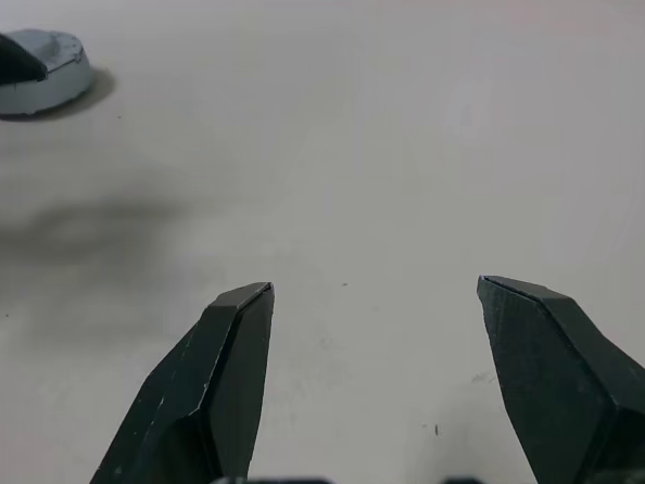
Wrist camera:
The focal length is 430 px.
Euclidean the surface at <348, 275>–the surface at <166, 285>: 9.1 cm
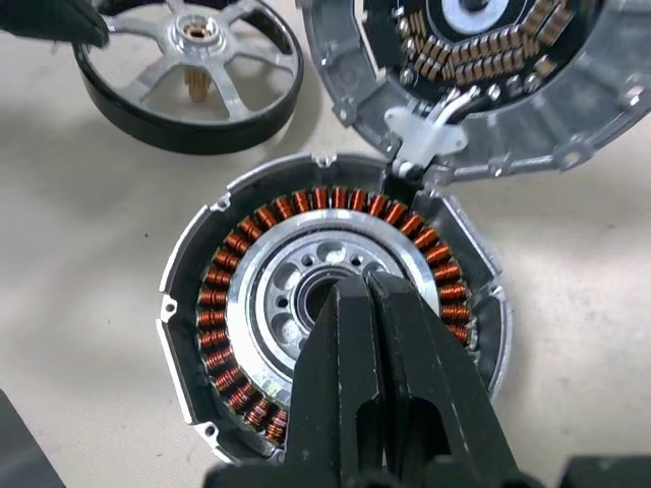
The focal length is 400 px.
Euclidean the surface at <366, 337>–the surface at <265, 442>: 5.3 cm
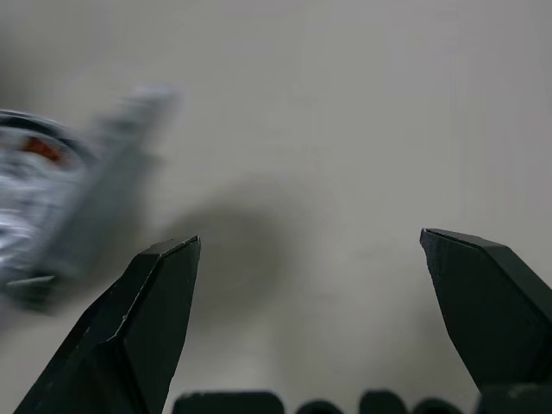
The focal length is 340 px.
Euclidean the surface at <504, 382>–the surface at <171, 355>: 6.9 cm
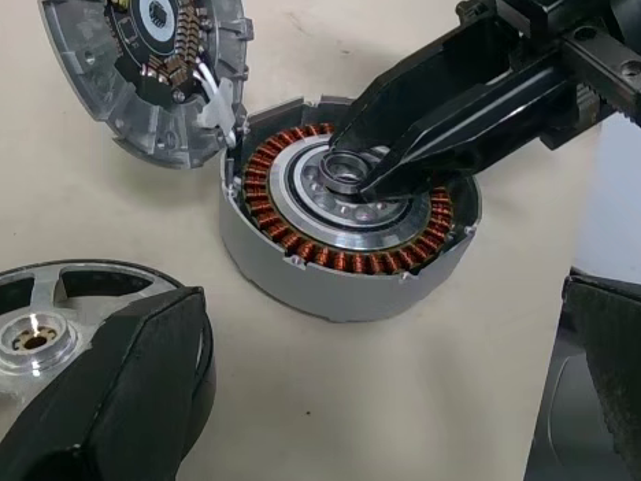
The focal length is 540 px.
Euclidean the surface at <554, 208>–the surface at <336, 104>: 10.5 cm
